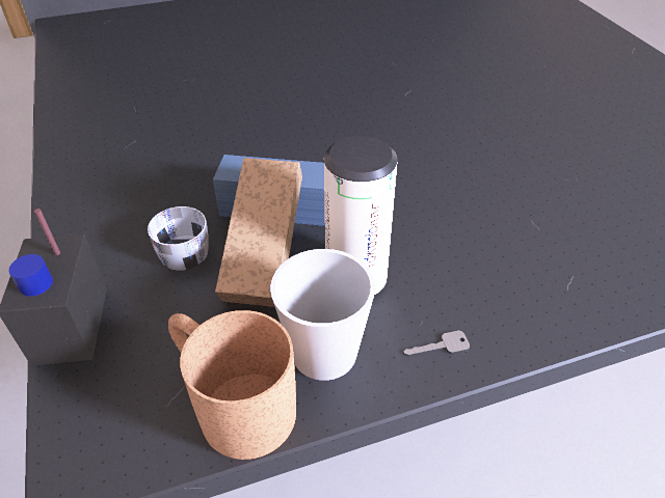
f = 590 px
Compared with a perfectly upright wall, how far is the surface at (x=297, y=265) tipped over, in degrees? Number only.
9
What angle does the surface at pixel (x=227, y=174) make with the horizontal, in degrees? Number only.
1
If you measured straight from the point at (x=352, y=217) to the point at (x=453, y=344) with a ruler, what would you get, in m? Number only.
0.131
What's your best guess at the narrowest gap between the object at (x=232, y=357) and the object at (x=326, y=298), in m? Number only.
0.005
